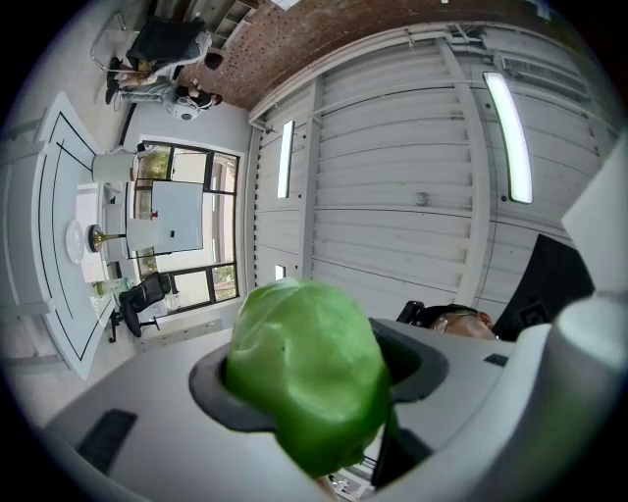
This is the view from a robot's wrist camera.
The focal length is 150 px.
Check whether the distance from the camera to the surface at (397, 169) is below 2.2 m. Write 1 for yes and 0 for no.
1
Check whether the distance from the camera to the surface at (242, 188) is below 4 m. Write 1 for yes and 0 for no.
1
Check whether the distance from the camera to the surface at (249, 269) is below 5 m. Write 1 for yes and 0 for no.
1
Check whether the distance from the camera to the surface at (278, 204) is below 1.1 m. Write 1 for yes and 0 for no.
0
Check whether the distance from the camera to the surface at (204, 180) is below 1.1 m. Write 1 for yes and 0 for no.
0
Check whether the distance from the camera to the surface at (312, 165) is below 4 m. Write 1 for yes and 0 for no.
1
